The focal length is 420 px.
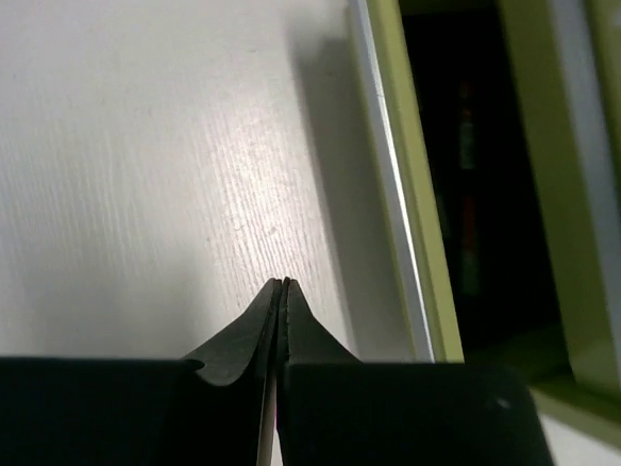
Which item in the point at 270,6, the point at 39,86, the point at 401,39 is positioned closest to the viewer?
the point at 401,39

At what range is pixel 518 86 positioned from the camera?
22.0 cm

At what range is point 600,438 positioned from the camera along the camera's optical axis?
0.658 ft

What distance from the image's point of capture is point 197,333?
255 millimetres

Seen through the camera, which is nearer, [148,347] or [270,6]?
[148,347]

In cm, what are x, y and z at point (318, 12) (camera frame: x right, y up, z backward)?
(0.5, 14.8, -28.2)

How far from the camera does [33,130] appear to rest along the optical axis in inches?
9.11

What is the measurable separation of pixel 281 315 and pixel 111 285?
0.173 m

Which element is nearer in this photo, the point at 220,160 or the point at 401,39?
the point at 401,39

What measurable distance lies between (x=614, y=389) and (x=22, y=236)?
1.045 feet

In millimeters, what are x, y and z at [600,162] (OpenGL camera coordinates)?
(118, 29, -172)

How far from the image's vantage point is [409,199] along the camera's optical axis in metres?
0.212

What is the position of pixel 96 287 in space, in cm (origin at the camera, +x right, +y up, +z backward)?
(-12.5, -3.2, -23.9)

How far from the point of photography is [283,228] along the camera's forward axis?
0.892 feet

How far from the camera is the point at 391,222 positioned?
22.1 cm

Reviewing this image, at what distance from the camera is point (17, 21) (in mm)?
231

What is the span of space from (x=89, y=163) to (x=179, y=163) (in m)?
0.050

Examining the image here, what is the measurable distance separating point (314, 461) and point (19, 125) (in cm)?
27.0

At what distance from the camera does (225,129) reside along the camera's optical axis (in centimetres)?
26.3

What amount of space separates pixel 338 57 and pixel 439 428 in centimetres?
28.8

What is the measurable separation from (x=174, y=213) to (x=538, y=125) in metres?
0.206

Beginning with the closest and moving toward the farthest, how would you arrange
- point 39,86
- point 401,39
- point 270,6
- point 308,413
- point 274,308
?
point 308,413 < point 274,308 < point 401,39 < point 39,86 < point 270,6
